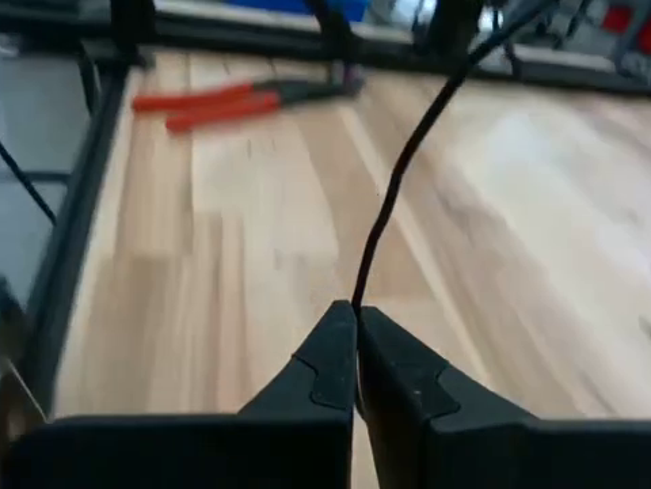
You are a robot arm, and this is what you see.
<question>Guess how far the point at (18, 63) is from the lens. Answer in a sentence.</question>
<answer>From the viewpoint of this photo, the point at (18, 63) is 192.2 centimetres away.</answer>
<question>How far does the camera sit from the wooden tabletop at (530, 231)? Answer in a sentence.</question>
<answer>The camera sees the wooden tabletop at (530, 231) at a depth of 31.7 centimetres.</answer>
<question>does the camera sit more than 30 centimetres from the point at (479, 322)</question>
<answer>No.</answer>
<question>Looking at this photo, what's the depth of the black frame rail at (83, 204)? Answer in a sentence.</question>
<answer>From the lens, the black frame rail at (83, 204) is about 24.8 centimetres away.</answer>
<question>Camera-to-point at (564, 224) range? Answer in a sentence.</question>
<answer>Looking through the camera, the point at (564, 224) is about 33.2 centimetres away.</answer>
<question>quick check: the point at (98, 218) or the point at (270, 121) closer to cam? Answer in a sentence.</question>
<answer>Comparing the point at (98, 218) with the point at (270, 121), the nearer to the camera is the point at (98, 218).</answer>
